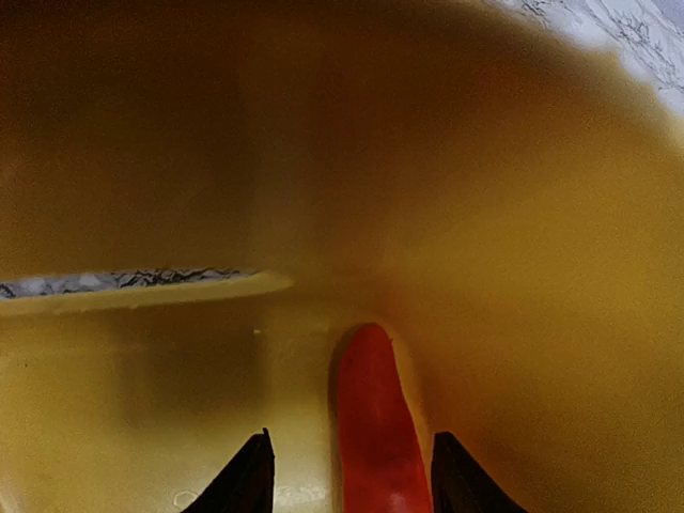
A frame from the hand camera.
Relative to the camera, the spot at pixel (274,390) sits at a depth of 117 mm.
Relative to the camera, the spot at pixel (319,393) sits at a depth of 121 mm.
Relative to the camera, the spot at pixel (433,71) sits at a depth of 142 mm.
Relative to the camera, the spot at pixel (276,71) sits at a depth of 123 mm.
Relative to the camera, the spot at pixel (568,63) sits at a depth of 172 mm.
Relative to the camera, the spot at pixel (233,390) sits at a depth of 113 mm.
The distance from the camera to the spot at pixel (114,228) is 106 mm.
